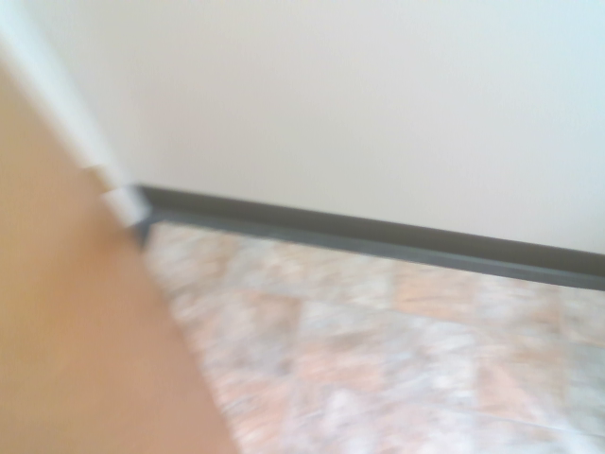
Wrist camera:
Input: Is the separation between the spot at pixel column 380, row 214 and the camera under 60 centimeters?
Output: No
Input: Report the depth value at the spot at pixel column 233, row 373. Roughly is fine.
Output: It's 128 centimeters away.
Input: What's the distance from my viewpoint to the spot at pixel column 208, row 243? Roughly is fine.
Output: It's about 144 centimeters away.
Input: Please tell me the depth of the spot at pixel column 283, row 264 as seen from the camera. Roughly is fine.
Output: Somewhere near 141 centimeters.
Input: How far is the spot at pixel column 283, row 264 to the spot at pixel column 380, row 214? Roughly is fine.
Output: Roughly 27 centimeters in a straight line.
